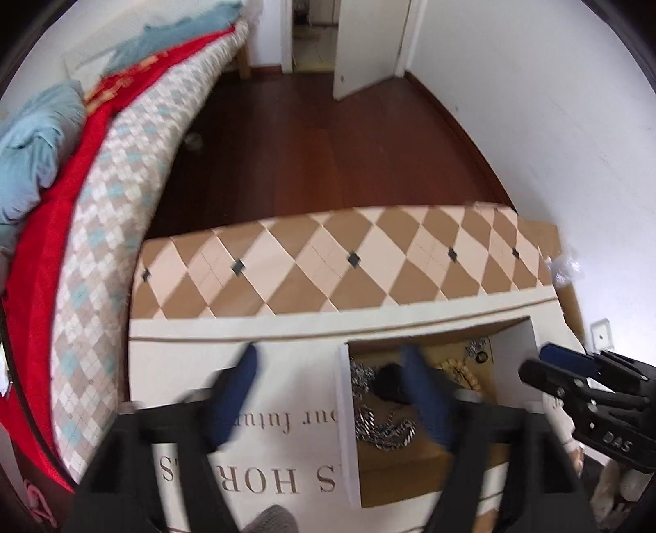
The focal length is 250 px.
The surface at <413, 226> has a depth from the camera of 0.285 meters.
Of the two, the surface at <395, 138> and the surface at <465, 380>, the farther is the surface at <395, 138>.
Between the surface at <504, 197> and the surface at <465, 380>, the distance is 1.034 meters.
